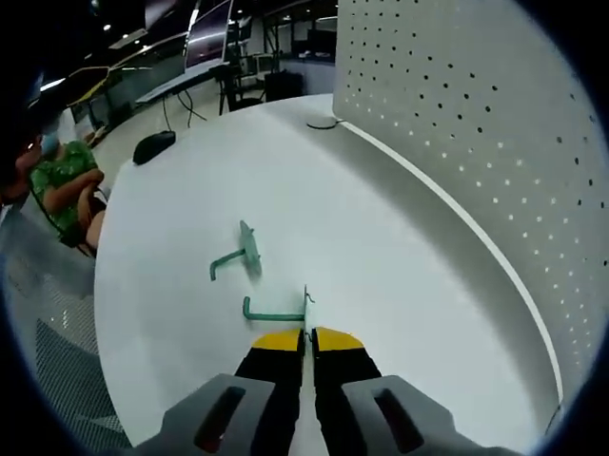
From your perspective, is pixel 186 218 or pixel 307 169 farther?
pixel 307 169

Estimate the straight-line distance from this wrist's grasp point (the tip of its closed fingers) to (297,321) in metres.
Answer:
0.019

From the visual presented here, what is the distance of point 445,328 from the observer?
0.387 ft

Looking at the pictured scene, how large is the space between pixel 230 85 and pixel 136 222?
64.5cm

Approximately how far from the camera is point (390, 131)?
0.755ft

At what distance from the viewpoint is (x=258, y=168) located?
0.228m

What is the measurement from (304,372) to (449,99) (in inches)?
10.79

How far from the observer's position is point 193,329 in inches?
4.69

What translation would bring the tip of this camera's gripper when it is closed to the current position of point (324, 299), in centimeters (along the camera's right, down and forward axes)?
(0.0, -0.9, 1.0)

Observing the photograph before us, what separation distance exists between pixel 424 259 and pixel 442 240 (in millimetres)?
37

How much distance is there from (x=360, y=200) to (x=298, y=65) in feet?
8.378

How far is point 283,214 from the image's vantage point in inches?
7.25

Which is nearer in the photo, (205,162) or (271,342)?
(271,342)

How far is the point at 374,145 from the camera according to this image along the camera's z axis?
0.268m

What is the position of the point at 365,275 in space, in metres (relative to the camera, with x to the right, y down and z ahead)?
(0.045, 0.032, 0.148)

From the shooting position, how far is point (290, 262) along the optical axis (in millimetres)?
155

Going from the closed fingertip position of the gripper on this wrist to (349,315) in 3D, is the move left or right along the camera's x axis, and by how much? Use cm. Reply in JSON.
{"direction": "right", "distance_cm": 1.8}

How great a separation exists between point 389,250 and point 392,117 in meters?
0.180

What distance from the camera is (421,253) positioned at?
160mm

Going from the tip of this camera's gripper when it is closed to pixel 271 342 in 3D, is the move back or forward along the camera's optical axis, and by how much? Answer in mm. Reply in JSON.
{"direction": "back", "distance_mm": 45}

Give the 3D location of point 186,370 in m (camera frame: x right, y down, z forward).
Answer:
(-0.087, 0.098, 0.099)

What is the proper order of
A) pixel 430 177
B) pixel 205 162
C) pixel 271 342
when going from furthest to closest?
pixel 205 162, pixel 430 177, pixel 271 342

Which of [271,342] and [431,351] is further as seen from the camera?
[431,351]

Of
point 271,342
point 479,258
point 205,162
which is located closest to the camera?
point 271,342

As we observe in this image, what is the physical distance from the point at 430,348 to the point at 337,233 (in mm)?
124

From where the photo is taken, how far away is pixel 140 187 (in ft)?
0.724

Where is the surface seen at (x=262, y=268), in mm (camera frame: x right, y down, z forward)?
(-35, 26, 152)
